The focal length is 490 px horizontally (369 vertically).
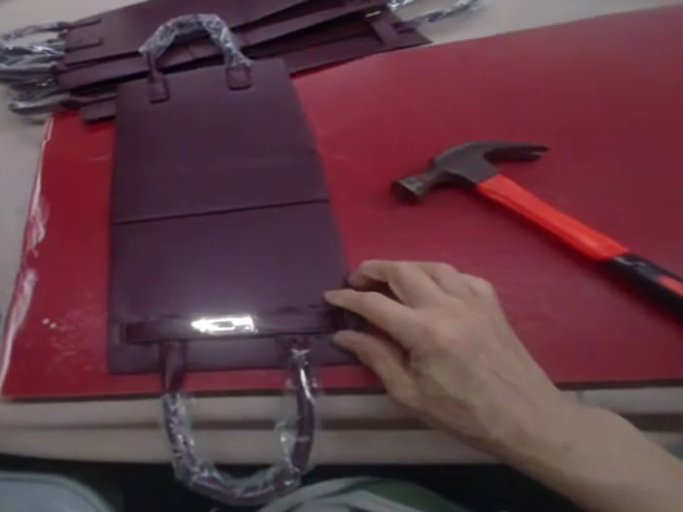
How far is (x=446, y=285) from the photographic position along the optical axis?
345 millimetres

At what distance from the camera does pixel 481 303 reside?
351mm

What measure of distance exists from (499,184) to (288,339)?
0.683 ft

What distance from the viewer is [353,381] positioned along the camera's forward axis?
0.361 m

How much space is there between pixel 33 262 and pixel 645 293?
434mm

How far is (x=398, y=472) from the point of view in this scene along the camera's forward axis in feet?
1.434

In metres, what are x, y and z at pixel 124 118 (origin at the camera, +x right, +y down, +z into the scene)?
(-0.208, -0.178, 0.436)

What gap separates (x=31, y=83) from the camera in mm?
462

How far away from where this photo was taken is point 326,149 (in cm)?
43.0

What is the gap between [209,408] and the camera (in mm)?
355

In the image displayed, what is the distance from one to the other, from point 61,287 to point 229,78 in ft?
1.019

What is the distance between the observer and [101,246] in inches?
15.31

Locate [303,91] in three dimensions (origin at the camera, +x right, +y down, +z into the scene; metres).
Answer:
(-0.031, -0.207, 0.457)

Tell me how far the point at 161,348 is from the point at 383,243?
0.631 feet

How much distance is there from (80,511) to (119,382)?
184 millimetres

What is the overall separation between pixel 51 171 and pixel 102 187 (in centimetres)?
7.2

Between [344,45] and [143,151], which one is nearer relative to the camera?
[143,151]

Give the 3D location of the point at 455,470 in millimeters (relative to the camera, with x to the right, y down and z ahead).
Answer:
(66, 192, 436)

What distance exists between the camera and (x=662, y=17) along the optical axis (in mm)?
484
